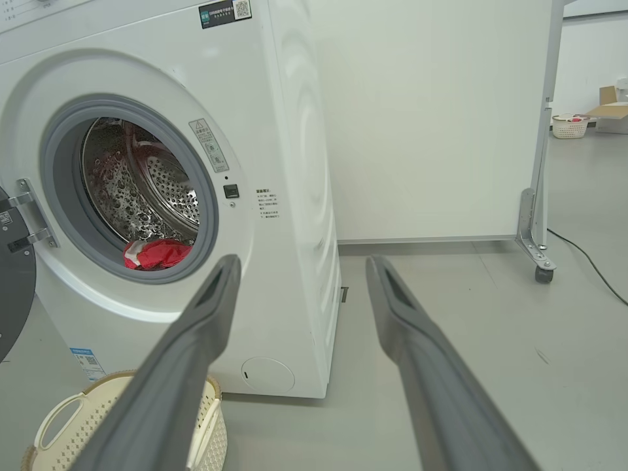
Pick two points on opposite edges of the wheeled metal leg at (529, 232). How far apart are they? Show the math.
Actual span: about 24.1 cm
Endpoints: (521, 199), (543, 283)
Span in pixels = sqrt((543 - 521)^2 + (283 - 199)^2) = 87 px
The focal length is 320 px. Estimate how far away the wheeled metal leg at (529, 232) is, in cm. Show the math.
Distance from the camera = focal length * actual span / span in pixels = 320 * 24.1 / 87 = 88.6 cm
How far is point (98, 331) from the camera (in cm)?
64.0
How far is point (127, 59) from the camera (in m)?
0.396
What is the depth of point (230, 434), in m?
0.589
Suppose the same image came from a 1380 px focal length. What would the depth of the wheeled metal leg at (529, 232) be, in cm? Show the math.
Distance from the camera = focal length * actual span / span in pixels = 1380 * 24.1 / 87 = 382.3 cm
